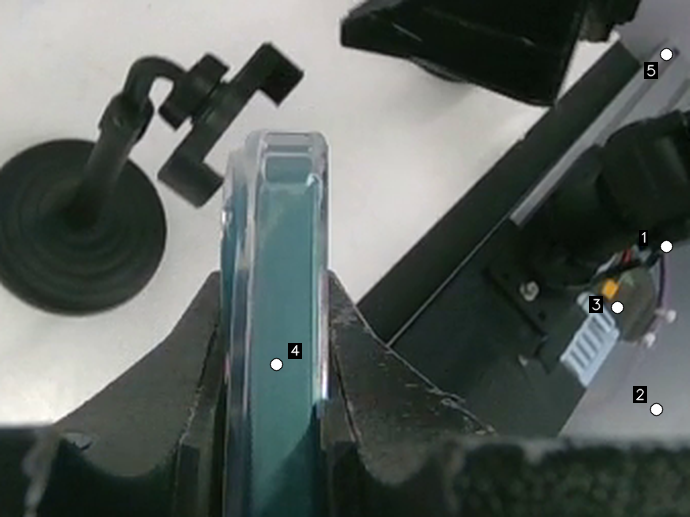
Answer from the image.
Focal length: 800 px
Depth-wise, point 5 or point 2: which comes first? Point 2.
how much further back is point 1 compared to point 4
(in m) 0.481 m.
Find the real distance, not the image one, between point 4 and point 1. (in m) 0.533 m.
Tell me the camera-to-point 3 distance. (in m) 0.671 m.
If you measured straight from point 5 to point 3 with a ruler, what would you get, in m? 0.327 m.
